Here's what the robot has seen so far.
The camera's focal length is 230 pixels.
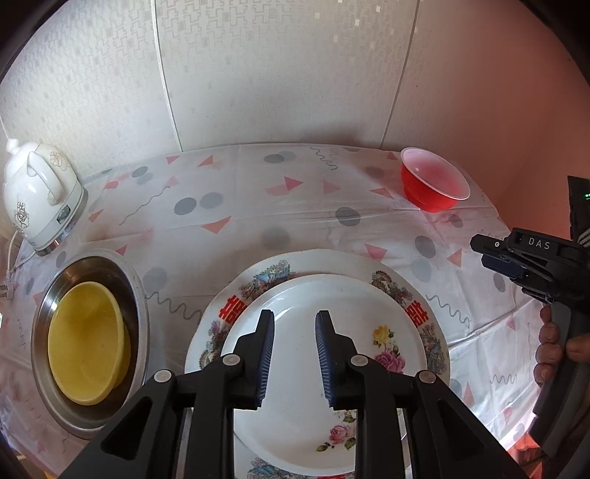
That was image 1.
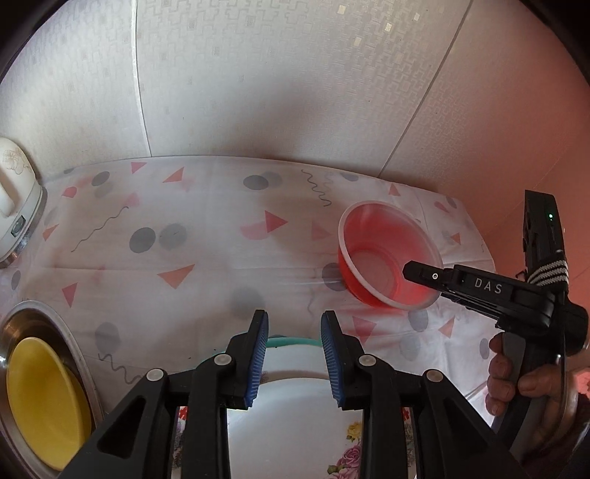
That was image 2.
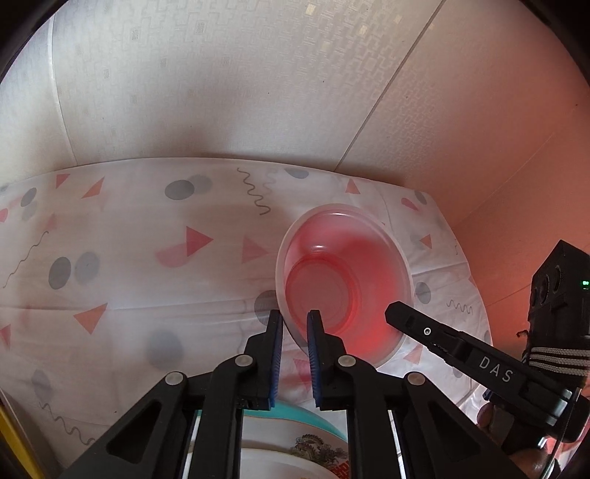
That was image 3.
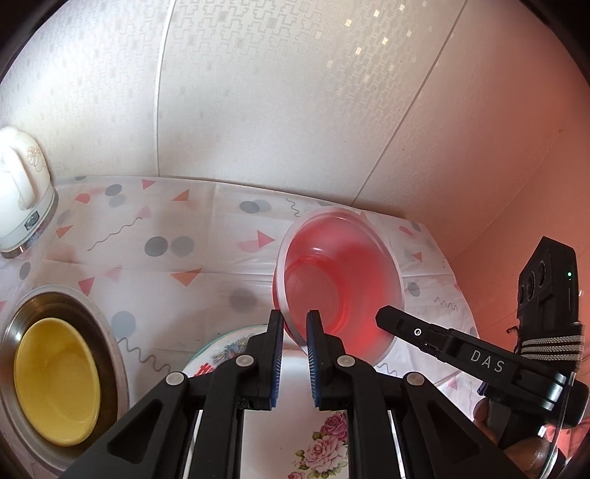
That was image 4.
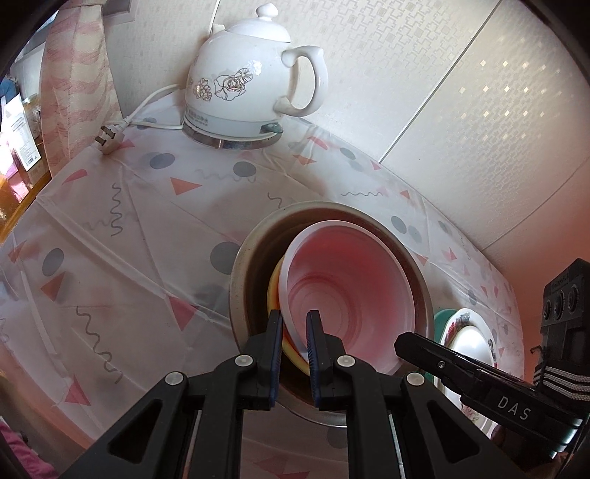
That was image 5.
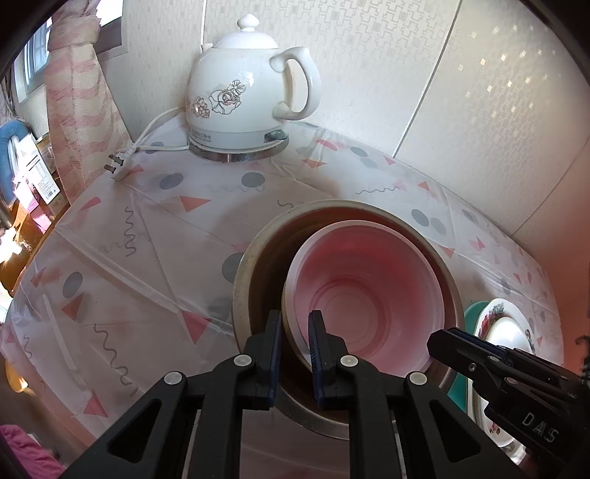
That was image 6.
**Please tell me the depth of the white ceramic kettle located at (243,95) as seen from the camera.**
19.7 cm

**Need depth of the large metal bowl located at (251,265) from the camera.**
13.6 cm

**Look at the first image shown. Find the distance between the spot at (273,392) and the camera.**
14.9 cm

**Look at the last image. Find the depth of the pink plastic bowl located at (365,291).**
18.1 cm

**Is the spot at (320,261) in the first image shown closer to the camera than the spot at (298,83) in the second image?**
yes

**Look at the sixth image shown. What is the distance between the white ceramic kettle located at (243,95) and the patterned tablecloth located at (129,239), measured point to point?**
19.4 cm

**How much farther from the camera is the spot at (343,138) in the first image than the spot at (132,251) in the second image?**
19.9 cm

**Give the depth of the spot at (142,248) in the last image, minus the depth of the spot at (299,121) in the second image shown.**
-8.9 cm

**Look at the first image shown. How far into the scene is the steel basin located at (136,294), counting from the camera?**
14.1 cm

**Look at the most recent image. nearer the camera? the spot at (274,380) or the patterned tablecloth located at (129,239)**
the spot at (274,380)

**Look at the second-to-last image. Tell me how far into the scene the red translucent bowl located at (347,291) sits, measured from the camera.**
19.3 cm

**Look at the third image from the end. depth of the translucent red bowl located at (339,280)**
19.7 cm

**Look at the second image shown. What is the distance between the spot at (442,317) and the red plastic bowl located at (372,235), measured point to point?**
13.3 cm

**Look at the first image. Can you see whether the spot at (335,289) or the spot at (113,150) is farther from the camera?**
the spot at (113,150)

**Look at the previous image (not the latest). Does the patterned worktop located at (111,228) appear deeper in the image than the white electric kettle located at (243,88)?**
no

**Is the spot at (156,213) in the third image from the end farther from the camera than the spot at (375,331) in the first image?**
yes

